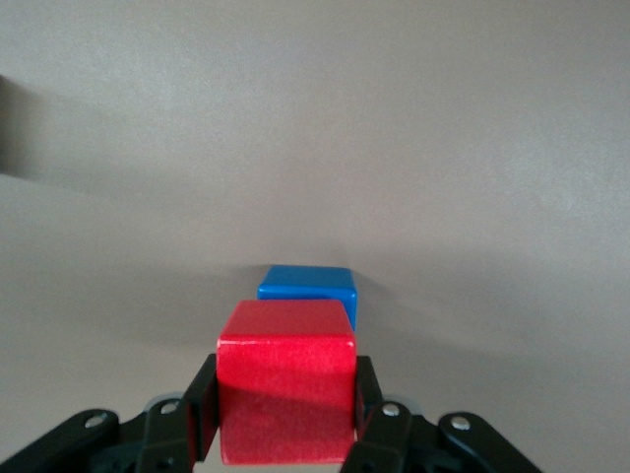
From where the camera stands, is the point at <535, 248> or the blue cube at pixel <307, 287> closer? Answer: The blue cube at pixel <307, 287>
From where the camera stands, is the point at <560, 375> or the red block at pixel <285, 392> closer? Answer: The red block at pixel <285, 392>
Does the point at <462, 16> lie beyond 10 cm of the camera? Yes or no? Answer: Yes
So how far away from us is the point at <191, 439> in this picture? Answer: ~10.6 cm
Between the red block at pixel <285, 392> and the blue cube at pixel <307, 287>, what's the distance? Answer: ~6.5 cm
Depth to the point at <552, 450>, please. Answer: ~25.1 cm
